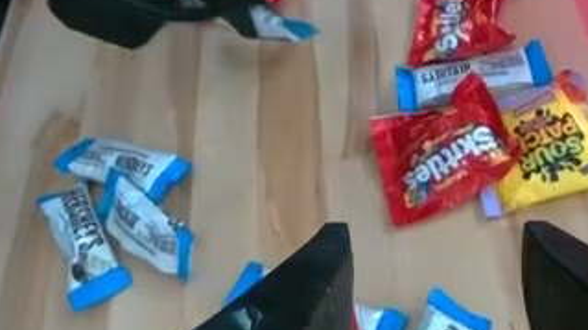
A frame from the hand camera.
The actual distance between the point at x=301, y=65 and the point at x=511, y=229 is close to 7.3 inches.
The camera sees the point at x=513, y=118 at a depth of 12.6 inches.
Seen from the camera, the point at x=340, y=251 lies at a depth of 3.5 inches.
